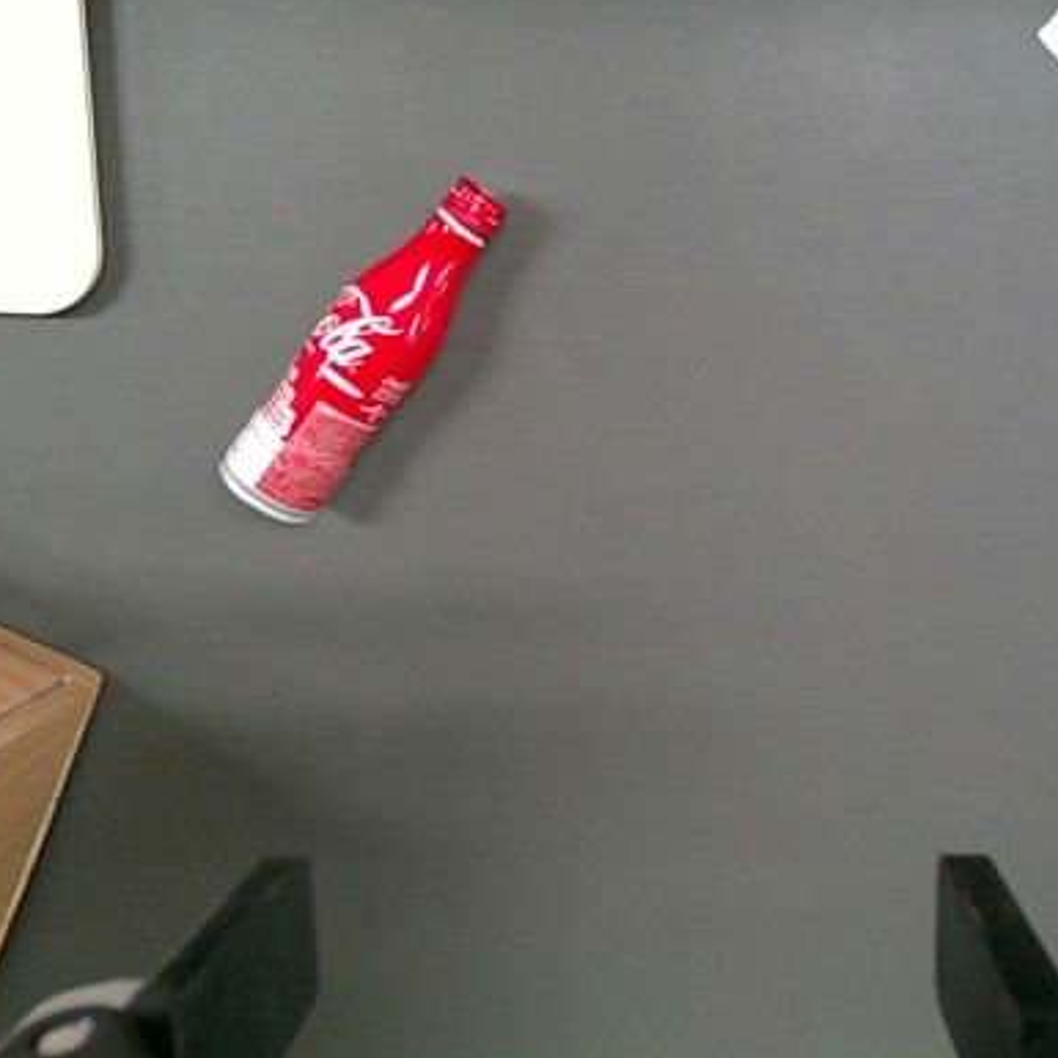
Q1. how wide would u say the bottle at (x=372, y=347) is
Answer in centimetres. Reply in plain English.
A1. From the image, the width of the bottle at (x=372, y=347) is estimated at 5.2cm.

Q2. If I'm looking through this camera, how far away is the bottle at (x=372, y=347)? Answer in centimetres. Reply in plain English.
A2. From the viewpoint of this photo, the bottle at (x=372, y=347) is 49.9cm away.

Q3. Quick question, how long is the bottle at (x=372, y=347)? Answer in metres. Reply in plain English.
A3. The longest visible dimension of the bottle at (x=372, y=347) is 0.190m.

